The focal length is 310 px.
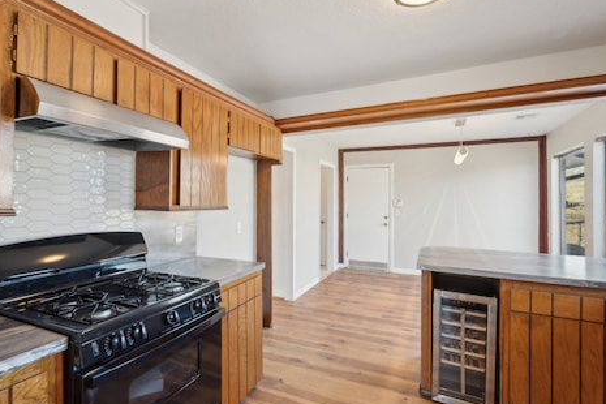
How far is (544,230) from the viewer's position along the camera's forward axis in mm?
5190

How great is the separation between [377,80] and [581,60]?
1.43 m

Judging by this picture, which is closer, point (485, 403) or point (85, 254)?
point (85, 254)

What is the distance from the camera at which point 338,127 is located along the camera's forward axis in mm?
3229

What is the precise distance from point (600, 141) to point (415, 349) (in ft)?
10.1

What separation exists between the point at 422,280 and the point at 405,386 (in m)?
0.80

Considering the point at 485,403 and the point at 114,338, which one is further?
the point at 485,403

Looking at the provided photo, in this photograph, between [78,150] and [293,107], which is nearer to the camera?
[78,150]

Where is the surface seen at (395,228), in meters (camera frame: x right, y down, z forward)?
(1.74, 0.54, 6.08)

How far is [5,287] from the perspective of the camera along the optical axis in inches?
49.3

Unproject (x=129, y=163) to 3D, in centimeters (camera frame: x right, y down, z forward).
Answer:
(-112, -24, 197)

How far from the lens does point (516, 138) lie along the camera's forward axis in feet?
17.8

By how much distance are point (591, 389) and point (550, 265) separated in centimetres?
74

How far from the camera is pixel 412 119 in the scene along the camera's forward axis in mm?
2956

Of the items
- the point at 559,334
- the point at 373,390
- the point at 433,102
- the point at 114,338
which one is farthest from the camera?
the point at 433,102

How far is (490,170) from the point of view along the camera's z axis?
5602 millimetres

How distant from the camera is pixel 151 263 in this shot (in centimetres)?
205

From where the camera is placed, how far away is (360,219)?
6332 millimetres

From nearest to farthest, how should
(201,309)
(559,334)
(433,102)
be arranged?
(201,309) → (559,334) → (433,102)

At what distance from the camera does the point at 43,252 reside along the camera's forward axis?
1415mm

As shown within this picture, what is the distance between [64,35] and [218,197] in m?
1.21

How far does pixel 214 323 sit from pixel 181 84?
1.46 meters

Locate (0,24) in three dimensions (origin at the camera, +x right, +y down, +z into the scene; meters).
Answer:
(-1.13, -0.66, 1.15)
